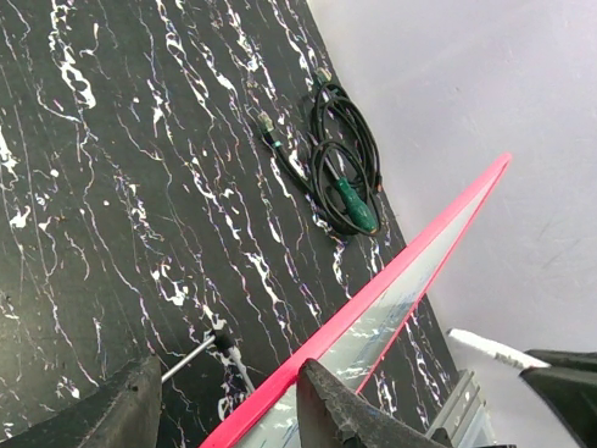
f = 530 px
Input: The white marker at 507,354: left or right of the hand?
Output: right
